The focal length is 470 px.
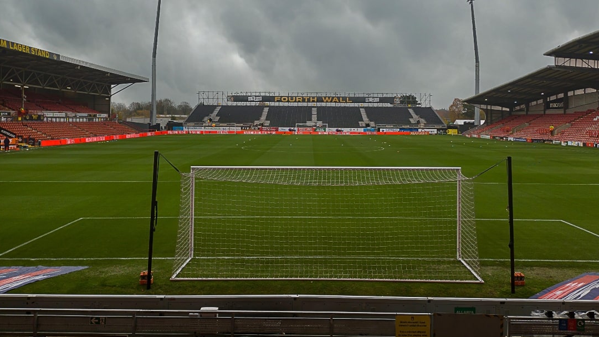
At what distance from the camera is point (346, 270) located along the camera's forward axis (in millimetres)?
9394

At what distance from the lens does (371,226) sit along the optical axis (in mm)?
13036

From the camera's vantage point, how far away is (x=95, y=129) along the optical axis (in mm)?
66214

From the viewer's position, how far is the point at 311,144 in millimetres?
50672

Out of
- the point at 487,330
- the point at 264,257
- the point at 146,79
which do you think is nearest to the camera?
the point at 487,330

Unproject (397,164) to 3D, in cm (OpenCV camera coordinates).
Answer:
(596, -22, 2827)

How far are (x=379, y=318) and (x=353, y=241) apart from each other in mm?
5832

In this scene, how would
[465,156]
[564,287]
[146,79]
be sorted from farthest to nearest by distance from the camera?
1. [146,79]
2. [465,156]
3. [564,287]

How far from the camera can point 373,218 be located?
13938 millimetres

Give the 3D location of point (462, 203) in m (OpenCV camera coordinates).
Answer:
(4.95, 1.07, 14.10)

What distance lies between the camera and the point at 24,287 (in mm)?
8406

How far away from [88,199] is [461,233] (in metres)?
13.0

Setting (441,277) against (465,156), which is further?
(465,156)

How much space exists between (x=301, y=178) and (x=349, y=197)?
4.21 meters

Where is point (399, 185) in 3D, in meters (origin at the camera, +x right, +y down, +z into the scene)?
(4.12, 0.69, 19.10)

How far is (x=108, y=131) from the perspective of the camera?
224ft

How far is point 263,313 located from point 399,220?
28.6 feet

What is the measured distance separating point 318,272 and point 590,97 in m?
64.6

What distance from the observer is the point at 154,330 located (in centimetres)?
562

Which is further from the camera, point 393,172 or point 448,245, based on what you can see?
point 393,172

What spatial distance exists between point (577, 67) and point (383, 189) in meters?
37.8

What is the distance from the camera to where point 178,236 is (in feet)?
35.1

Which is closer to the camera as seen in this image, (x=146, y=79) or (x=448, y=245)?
(x=448, y=245)
